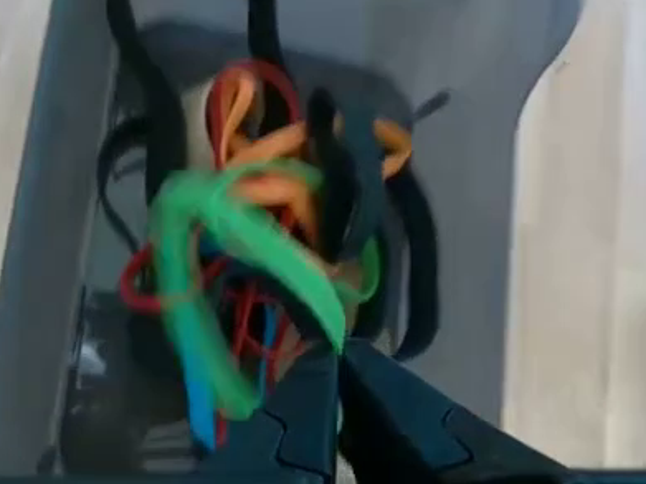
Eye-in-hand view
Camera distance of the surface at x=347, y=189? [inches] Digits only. 6.7
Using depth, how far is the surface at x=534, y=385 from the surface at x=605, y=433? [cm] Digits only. 4.5
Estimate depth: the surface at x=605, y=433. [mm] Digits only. 248
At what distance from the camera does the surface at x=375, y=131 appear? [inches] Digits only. 7.3
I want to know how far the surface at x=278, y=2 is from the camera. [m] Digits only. 0.185
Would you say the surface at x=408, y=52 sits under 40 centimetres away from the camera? Yep.
